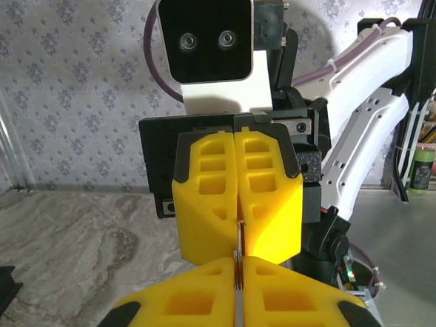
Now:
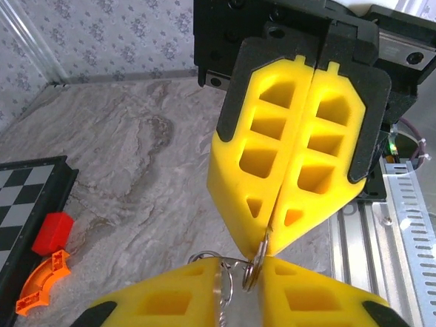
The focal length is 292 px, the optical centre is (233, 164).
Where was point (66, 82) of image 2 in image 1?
[32, 188]
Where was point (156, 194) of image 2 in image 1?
hidden
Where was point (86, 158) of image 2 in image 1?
[35, 270]
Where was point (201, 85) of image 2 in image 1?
moved
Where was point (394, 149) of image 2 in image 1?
[351, 276]
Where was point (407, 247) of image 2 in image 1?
out of view
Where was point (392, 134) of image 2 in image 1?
[349, 261]
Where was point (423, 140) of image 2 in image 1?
[376, 268]
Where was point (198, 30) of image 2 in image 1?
moved
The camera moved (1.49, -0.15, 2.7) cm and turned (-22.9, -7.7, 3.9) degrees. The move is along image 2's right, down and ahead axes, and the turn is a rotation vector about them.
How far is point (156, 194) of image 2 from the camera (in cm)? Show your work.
Same point in image 1: hidden, so can't triangulate
Estimated depth ≈ 48.3 cm
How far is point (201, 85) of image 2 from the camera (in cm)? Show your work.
Same point in image 1: it moved, so can't triangulate
Estimated depth ≈ 16.1 cm
